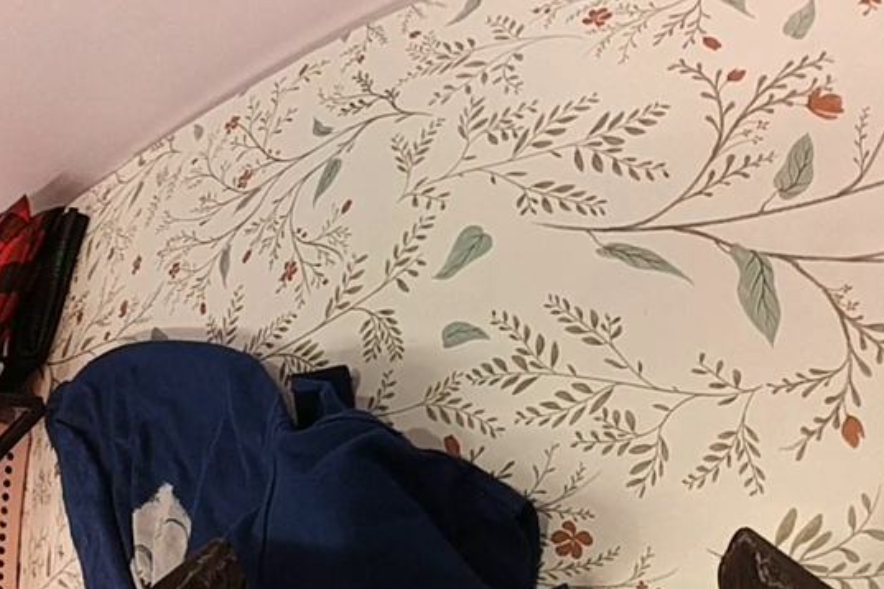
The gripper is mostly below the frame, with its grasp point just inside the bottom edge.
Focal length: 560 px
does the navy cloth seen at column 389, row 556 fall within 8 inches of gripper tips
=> yes
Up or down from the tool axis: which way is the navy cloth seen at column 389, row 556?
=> down
